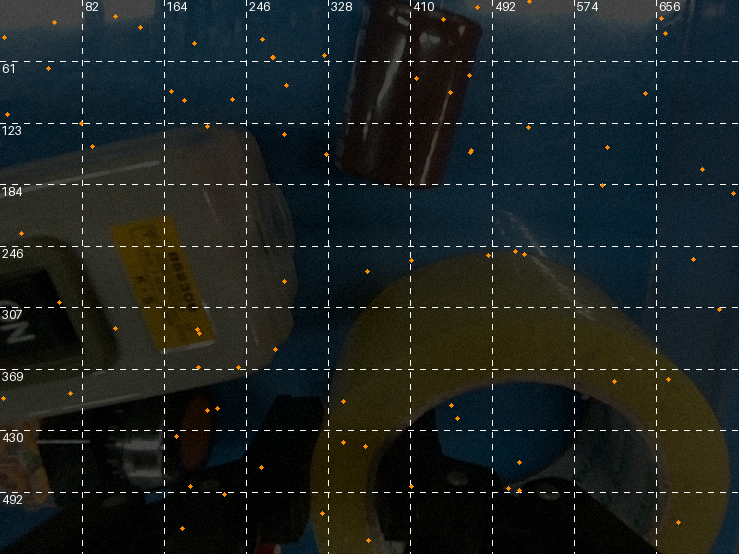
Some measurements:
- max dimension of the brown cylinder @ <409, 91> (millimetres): 42
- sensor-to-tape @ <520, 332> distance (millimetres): 115
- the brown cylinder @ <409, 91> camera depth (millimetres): 118
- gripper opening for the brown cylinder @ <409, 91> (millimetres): 28
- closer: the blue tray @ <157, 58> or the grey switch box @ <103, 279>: grey switch box
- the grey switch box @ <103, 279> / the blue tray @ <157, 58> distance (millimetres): 69
